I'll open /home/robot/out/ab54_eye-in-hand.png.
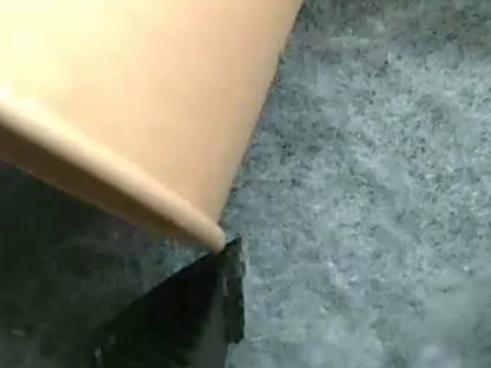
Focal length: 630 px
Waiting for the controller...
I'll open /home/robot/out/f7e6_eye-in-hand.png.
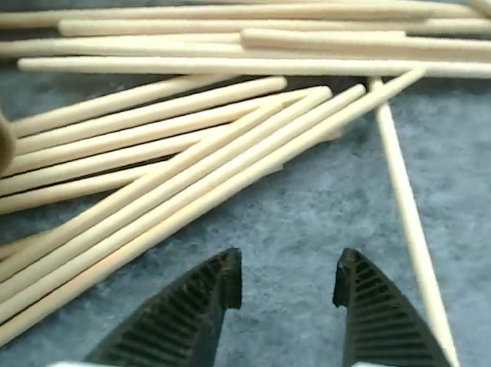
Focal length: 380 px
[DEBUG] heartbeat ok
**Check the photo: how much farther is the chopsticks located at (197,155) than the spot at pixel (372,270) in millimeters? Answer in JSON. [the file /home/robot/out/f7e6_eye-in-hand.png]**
{"result_mm": 24}

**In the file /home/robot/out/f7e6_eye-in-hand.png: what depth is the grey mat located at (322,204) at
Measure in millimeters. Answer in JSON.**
{"result_mm": 139}

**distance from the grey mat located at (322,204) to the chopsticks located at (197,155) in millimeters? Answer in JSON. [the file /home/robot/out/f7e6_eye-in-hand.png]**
{"result_mm": 50}

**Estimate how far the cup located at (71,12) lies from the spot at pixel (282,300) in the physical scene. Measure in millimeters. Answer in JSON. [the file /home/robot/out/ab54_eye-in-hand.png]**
{"result_mm": 84}

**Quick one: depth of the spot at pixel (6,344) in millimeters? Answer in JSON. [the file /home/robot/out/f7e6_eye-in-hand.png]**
{"result_mm": 129}

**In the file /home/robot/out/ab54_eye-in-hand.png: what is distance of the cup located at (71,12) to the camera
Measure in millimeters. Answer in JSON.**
{"result_mm": 70}

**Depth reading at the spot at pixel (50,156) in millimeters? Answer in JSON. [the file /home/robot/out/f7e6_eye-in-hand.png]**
{"result_mm": 135}

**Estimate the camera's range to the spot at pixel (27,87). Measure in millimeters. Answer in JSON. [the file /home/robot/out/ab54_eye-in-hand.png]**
{"result_mm": 66}

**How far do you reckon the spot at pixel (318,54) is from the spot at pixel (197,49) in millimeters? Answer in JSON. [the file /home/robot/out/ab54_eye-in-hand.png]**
{"result_mm": 65}

